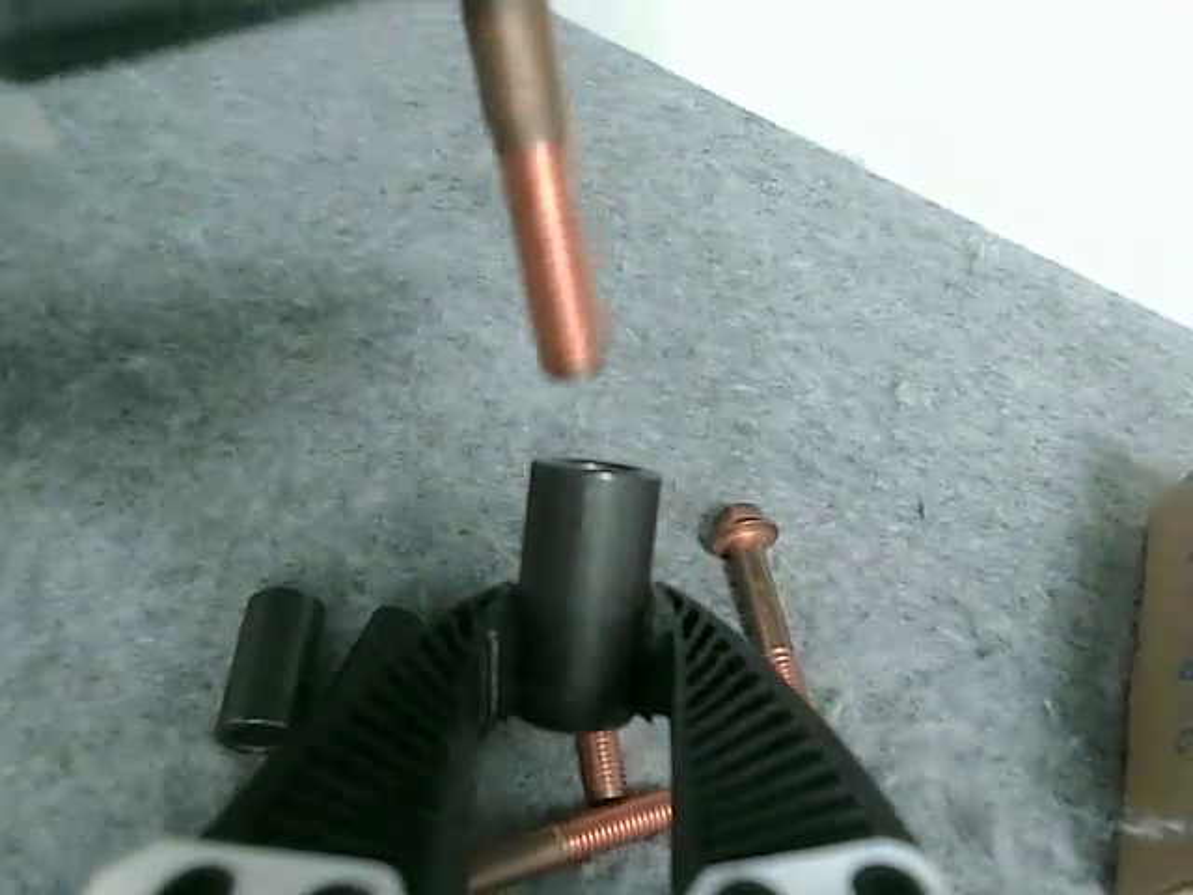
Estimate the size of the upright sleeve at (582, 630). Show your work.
Physical size ~ 3.9 cm
Endpoints: (574, 731), (596, 461)
Size in the image = sqrt((596 - 574)**2 + (731 - 461)**2) = 271 px
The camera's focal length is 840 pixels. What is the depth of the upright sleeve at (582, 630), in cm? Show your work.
Depth = focal length * physical size / size in the image = 840 * 3.9 / 271 = 12.1 cm
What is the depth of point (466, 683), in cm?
10.3
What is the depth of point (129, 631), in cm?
20.1
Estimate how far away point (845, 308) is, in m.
0.355
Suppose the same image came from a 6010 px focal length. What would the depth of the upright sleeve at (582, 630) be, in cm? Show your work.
Depth = focal length * physical size / size in the image = 6010 * 3.9 / 271 = 86.5 cm
